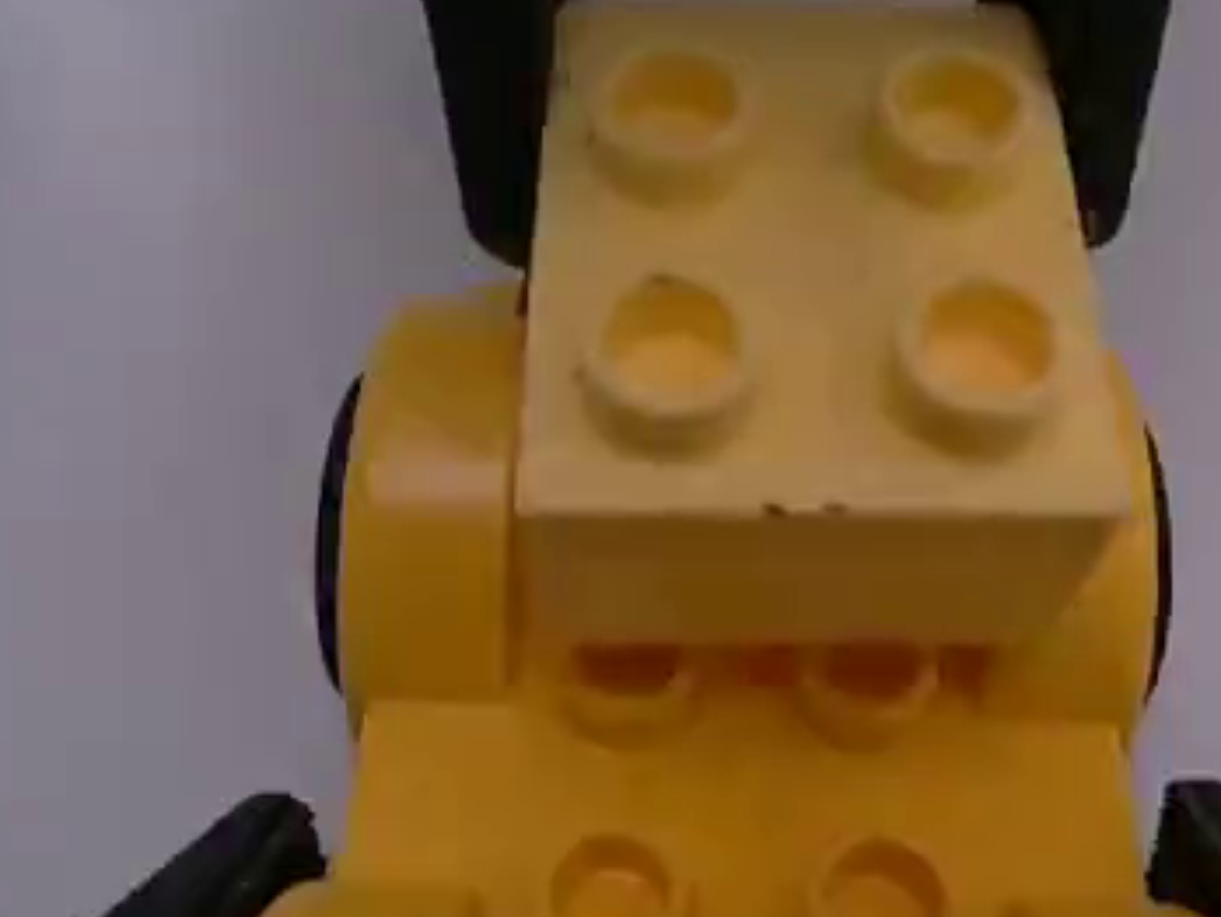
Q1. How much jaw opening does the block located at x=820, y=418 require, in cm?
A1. 3.2 cm

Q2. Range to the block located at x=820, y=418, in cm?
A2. 7.7 cm

